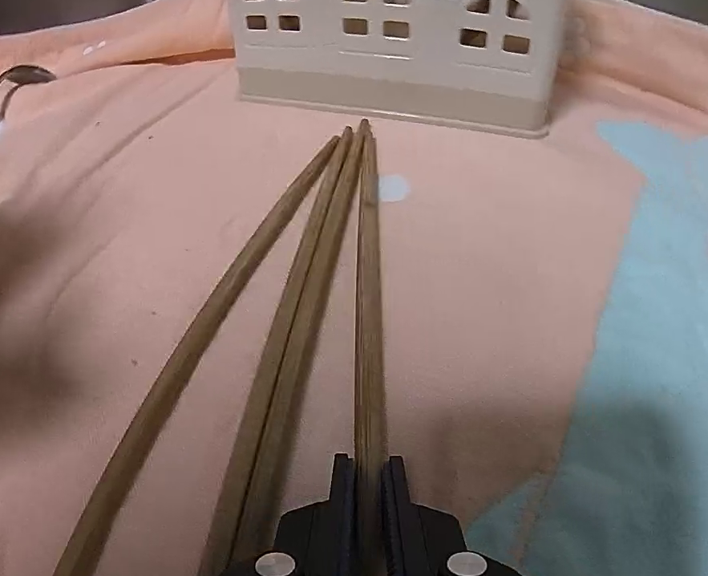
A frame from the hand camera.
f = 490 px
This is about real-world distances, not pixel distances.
The Euclidean distance from pixel (705, 63) to pixel (445, 533) measures 15.0 inches.
The Euclidean distance from pixel (337, 569) to pixel (403, 86) measures 9.6 inches.
The Euclidean distance from pixel (519, 200) to pixel (698, 61) measures 9.3 inches.
